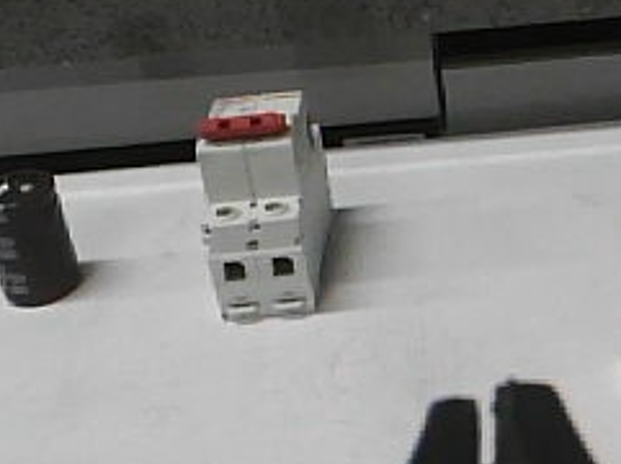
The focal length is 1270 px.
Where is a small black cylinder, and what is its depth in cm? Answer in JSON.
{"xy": [21, 222], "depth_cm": 47.8}
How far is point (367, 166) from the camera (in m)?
0.569
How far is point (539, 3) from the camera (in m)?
0.542
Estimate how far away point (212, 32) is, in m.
0.550
